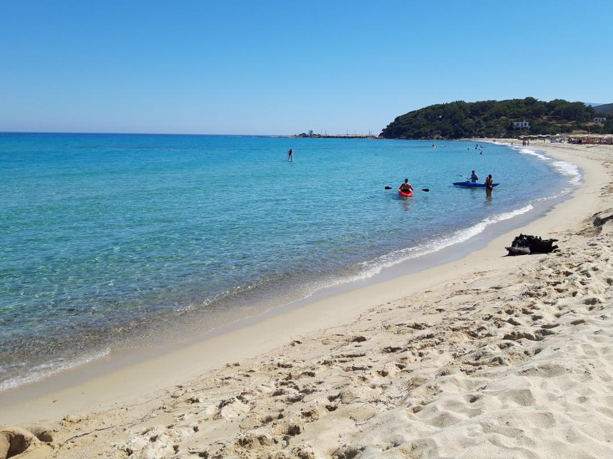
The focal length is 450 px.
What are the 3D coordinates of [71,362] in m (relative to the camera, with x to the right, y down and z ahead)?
(-3.46, 1.97, 6.68)

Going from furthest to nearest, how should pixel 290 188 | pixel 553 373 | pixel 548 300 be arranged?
pixel 290 188, pixel 548 300, pixel 553 373

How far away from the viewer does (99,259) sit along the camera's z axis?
11775mm

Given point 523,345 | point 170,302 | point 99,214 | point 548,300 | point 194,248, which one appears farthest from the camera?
point 99,214

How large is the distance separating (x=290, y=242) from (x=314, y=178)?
882 inches

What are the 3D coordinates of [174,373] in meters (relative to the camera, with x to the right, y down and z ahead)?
(-1.83, 1.99, 6.24)

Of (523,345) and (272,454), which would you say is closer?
(272,454)

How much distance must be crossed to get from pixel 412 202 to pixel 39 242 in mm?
16258

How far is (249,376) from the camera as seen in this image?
5607mm

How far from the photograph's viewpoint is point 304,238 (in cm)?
1425

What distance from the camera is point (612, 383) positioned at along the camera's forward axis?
3702 millimetres

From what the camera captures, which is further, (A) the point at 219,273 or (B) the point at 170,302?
(A) the point at 219,273

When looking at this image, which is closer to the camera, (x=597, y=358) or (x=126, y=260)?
(x=597, y=358)

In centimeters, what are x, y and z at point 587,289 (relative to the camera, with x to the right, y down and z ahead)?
(410, 88, 644)

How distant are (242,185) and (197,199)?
25.2ft

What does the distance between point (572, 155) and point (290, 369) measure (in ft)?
197

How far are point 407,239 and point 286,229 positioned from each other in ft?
13.7

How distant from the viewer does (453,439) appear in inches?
124

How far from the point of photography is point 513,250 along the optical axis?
36.1 ft

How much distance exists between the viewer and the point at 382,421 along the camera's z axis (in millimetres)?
3671

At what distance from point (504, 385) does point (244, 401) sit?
8.36 feet

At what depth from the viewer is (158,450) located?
3874mm

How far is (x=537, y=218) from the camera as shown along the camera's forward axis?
17.0 metres
